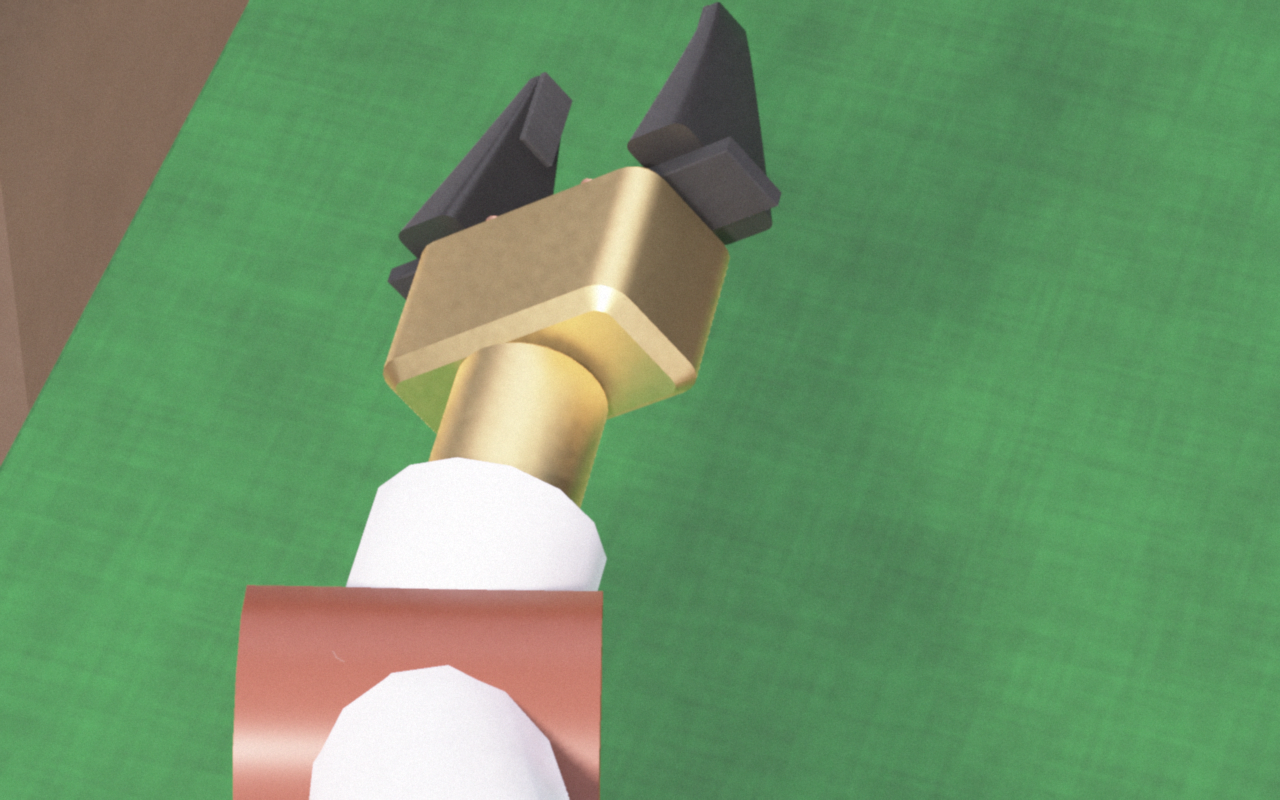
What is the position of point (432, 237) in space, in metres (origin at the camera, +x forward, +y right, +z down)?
(1.365, -0.058, -0.045)

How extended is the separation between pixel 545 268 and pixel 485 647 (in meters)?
0.140

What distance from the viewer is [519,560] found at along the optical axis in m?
1.237

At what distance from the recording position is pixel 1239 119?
183.2 centimetres

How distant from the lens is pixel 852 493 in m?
1.706

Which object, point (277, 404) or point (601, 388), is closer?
point (601, 388)

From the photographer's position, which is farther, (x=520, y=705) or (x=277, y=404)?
(x=277, y=404)

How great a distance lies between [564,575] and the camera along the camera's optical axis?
1.246 meters

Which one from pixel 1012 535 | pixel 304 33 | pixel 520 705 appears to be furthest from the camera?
pixel 304 33

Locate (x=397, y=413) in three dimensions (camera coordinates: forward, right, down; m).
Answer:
(1.728, -0.086, 0.005)

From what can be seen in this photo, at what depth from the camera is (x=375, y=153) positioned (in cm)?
181.4

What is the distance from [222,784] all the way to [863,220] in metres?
0.342

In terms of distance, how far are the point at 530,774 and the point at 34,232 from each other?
146.3 cm

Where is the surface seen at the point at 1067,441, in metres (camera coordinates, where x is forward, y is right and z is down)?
(1.723, 0.151, 0.015)

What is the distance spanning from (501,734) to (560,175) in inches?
26.23

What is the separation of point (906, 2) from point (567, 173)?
0.159 metres

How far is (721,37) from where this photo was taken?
1.357 m

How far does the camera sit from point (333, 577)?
1.677 meters

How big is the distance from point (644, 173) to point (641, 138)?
0.013m

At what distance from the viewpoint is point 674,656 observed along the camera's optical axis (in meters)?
1.656

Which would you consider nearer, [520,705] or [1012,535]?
[520,705]

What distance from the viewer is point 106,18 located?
2596 millimetres

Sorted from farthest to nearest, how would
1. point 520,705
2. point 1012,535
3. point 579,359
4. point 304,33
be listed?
point 304,33
point 1012,535
point 579,359
point 520,705
